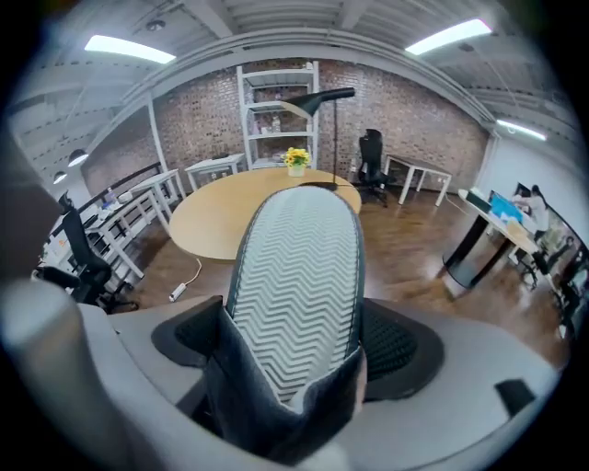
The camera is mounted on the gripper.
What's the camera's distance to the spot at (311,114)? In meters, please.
roughly 0.457 m
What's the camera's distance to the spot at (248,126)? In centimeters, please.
roughly 183.8 cm
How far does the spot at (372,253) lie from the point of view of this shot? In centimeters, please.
roughly 136.7 cm
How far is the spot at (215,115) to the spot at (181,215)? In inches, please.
roughly 104.1 in
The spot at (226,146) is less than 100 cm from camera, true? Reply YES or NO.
NO
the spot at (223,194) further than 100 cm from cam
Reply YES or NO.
NO
